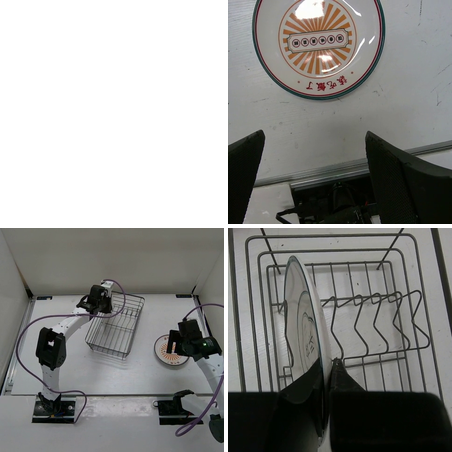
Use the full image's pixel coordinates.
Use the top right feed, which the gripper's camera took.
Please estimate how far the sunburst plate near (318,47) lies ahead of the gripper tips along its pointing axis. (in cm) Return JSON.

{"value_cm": 18.9}

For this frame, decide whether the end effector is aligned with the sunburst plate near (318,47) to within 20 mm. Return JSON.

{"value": false}

